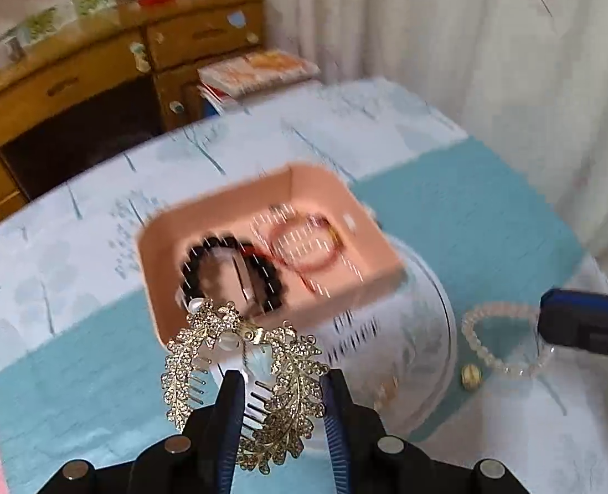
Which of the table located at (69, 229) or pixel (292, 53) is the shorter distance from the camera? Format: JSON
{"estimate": "table located at (69, 229)"}
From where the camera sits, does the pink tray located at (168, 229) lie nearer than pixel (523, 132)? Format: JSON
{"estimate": true}
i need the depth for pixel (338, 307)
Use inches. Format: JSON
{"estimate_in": 9.8}
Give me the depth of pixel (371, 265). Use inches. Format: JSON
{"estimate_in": 11.1}
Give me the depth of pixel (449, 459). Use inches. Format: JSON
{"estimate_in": 7.8}
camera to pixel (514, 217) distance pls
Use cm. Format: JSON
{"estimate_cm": 35.2}
